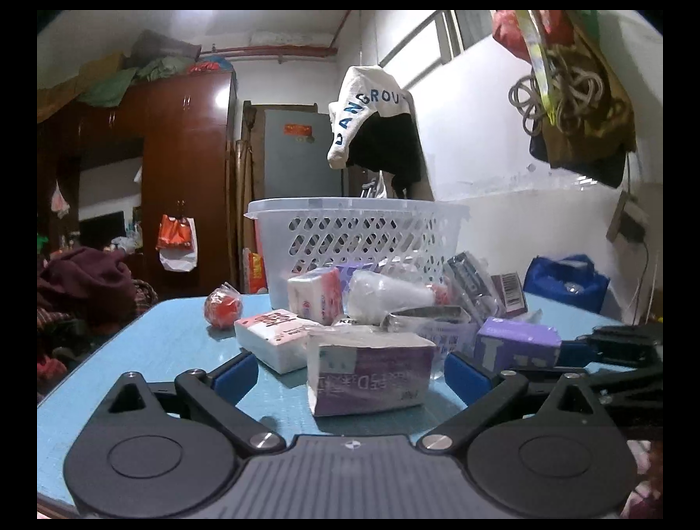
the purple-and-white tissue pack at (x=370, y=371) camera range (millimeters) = 143
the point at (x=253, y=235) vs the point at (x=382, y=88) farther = point at (x=253, y=235)
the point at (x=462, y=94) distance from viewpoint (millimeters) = 976
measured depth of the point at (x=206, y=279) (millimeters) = 2217
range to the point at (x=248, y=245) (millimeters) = 2569
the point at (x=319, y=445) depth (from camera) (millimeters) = 54
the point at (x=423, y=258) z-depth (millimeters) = 359
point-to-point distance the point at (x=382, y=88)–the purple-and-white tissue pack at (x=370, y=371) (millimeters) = 1601
